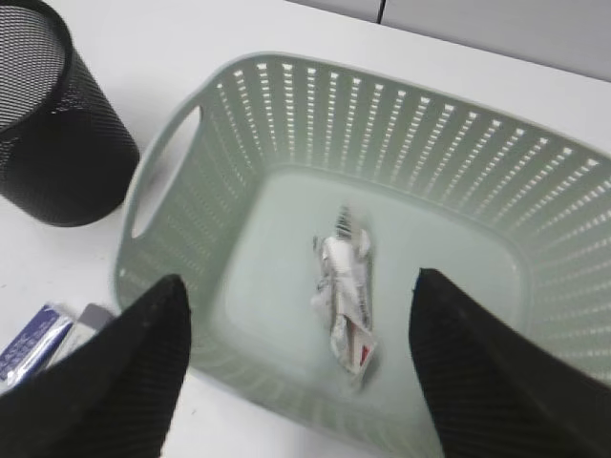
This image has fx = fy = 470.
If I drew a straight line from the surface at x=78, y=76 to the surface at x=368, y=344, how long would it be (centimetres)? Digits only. 18.7
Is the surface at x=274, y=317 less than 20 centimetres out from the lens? No
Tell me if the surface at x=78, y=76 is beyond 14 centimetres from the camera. Yes
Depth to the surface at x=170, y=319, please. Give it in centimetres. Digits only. 10.3
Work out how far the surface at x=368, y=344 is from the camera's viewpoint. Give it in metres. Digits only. 0.241
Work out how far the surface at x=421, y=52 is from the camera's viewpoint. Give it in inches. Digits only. 13.1
